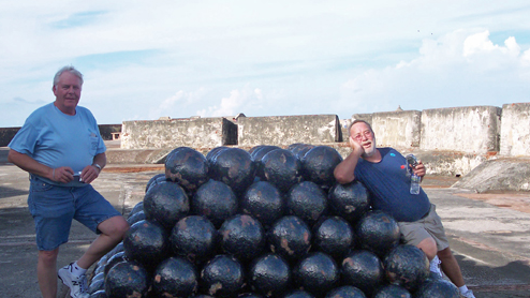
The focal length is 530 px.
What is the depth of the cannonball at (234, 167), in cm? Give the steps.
Opposite edges: (213, 155), (253, 179)
Real size ≈ 27.8 cm
Size in pixels = √((253 - 213)² + (179 - 155)²) = 47 px
Depth = focal length × real size / size in pixels = 530 × 27.8 / 47 = 313.5 cm
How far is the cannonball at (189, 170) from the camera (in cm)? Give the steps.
Opposite edges: (188, 147), (188, 192)
Real size ≈ 26.3 cm
Size in pixels = 192 - 147 = 45 px
Depth = focal length × real size / size in pixels = 530 × 26.3 / 45 = 309.8 cm
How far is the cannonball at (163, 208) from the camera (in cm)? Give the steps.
Opposite edges: (168, 181), (168, 229)
Real size ≈ 26.8 cm
Size in pixels = 229 - 181 = 48 px
Depth = focal length × real size / size in pixels = 530 × 26.8 / 48 = 295.9 cm
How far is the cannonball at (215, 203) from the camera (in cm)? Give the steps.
Opposite edges: (197, 189), (236, 213)
Real size ≈ 25.9 cm
Size in pixels = √((236 - 197)² + (213 - 189)²) = 46 px
Depth = focal length × real size / size in pixels = 530 × 25.9 / 46 = 298.4 cm
